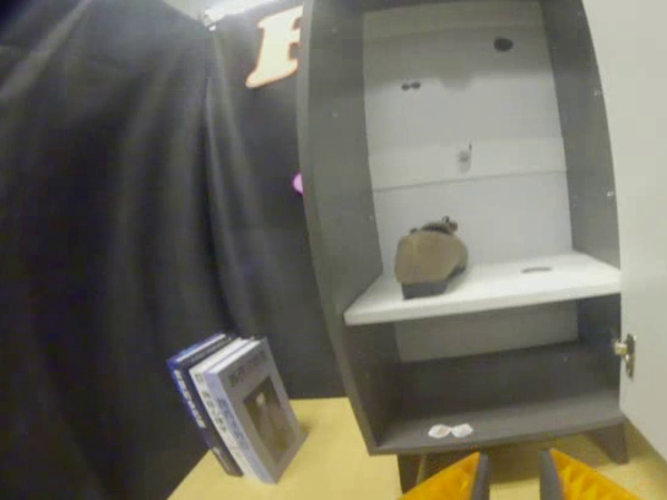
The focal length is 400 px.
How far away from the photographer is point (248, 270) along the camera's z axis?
948mm

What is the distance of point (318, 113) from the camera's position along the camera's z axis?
17.37 inches

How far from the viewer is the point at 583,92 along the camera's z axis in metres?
0.459

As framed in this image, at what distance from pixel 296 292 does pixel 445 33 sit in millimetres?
688

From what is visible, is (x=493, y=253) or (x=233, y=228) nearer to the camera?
(x=493, y=253)

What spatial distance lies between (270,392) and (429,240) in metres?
0.424

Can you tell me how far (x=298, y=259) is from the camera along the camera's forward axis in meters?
0.913

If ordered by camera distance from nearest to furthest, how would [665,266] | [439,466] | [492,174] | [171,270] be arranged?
[665,266], [439,466], [492,174], [171,270]

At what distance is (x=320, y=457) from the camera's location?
0.631 metres

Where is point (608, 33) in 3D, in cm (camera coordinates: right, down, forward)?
(25.6, -29.5, 30.9)

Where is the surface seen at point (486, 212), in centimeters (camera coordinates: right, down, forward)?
(25.3, -7.6, 64.2)

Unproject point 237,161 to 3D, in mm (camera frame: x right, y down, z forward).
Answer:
(-244, -236, 922)

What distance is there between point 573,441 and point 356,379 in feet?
1.194

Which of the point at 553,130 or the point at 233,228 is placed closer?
the point at 553,130

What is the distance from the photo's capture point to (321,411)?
805mm

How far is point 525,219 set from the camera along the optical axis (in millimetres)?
624

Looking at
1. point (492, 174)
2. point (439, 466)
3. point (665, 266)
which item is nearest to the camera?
point (665, 266)

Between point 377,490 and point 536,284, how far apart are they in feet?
1.379

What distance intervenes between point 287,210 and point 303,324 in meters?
0.293

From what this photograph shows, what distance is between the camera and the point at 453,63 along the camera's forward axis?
646mm

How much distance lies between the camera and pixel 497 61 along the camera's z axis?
62.3 centimetres

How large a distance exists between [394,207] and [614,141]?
1.295 ft

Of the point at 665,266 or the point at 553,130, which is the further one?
the point at 553,130
